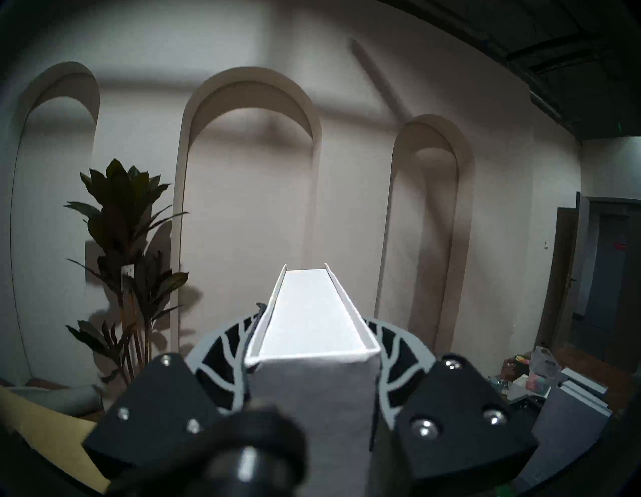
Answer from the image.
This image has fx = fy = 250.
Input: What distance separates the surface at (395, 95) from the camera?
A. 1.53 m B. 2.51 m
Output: A
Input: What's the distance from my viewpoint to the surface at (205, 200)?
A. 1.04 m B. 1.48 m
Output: B
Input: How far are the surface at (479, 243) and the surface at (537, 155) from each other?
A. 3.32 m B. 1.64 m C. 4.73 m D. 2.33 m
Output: B
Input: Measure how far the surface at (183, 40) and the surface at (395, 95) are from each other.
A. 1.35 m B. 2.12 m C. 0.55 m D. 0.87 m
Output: A
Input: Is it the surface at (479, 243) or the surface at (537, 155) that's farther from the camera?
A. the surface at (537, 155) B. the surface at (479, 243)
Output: A
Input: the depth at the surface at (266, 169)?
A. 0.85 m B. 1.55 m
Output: B
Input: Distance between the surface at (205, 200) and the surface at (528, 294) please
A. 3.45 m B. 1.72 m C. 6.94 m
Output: A
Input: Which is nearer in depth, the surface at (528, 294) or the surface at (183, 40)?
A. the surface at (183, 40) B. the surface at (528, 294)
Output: A
